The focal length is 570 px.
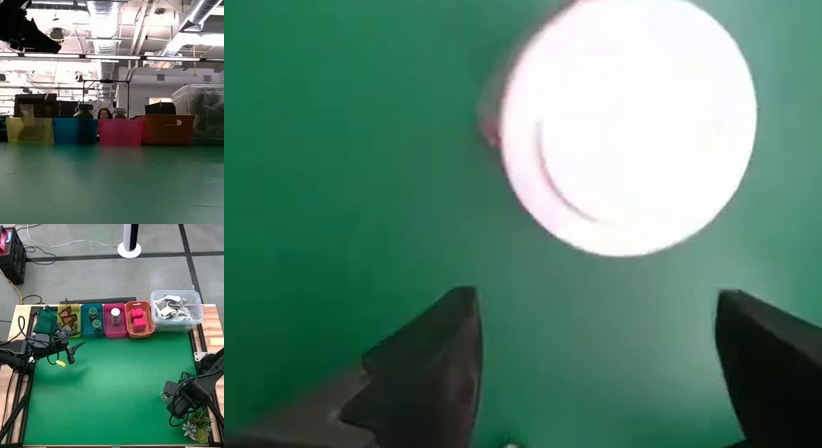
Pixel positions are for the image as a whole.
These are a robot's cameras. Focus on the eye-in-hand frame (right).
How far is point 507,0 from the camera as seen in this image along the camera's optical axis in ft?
0.642

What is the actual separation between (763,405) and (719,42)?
0.214ft

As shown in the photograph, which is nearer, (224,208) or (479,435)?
(224,208)

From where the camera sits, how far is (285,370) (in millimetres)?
240

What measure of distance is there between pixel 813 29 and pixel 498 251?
5.62 inches

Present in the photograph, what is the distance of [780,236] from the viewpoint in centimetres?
22.1

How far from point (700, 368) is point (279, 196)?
18.4cm

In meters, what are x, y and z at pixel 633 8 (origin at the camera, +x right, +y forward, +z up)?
(0.021, 0.104, 0.040)

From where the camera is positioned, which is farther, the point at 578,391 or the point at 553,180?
the point at 578,391

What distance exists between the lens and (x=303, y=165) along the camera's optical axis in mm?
215

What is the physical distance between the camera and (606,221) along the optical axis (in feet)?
0.356

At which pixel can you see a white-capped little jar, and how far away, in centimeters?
(630, 121), 10.5 centimeters

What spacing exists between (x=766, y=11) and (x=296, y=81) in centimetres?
17.0

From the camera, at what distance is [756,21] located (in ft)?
0.647

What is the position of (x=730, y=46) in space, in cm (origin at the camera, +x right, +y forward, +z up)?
(3.9, 10.5, 3.4)

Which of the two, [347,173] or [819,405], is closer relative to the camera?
[819,405]

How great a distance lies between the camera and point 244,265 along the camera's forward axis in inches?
8.93

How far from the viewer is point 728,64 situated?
0.105 metres
